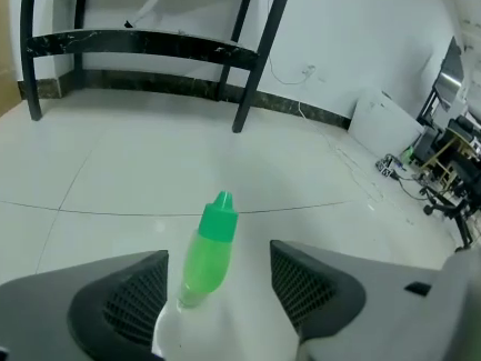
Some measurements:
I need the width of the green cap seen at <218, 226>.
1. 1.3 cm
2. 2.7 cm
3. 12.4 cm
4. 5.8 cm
2
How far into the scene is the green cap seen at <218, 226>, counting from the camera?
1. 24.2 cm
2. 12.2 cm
2
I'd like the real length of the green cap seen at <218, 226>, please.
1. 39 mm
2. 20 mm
1
